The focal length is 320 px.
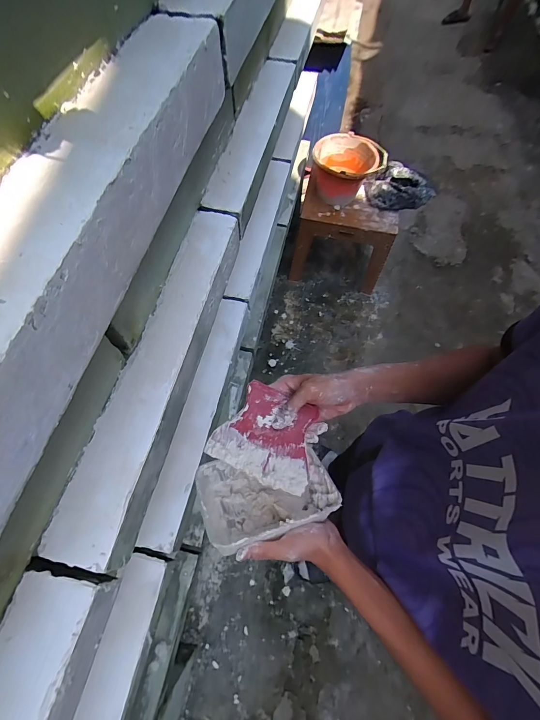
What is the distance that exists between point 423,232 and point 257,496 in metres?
2.087

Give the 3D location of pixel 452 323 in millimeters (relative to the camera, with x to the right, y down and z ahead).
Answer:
(973, -195, 1733)

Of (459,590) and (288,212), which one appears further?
(288,212)

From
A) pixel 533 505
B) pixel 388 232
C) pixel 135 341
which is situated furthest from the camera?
pixel 388 232

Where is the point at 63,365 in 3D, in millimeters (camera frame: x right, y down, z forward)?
(-154, 4, 242)

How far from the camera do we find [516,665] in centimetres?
24.9

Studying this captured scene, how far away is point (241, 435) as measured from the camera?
1.295 feet

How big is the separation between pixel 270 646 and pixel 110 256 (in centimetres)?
145.7

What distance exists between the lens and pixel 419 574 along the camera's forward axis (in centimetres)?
36.6

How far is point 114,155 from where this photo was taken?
0.268 meters

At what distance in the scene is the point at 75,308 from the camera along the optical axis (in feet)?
0.801

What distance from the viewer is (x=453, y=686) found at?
320mm

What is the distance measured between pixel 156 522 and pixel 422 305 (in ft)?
5.572

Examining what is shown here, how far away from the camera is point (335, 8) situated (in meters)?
1.384

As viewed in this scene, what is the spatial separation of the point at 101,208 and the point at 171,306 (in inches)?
11.72

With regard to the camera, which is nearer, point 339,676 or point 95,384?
point 95,384

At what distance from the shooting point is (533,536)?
23.7 cm

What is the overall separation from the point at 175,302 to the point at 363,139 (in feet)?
4.315

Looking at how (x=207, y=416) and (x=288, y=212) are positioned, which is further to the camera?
(x=288, y=212)

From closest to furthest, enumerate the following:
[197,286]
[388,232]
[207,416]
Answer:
1. [197,286]
2. [207,416]
3. [388,232]

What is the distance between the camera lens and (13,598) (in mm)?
366

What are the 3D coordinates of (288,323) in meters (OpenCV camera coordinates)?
(0.101, -0.196, 1.762)

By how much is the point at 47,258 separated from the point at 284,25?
1.111 meters
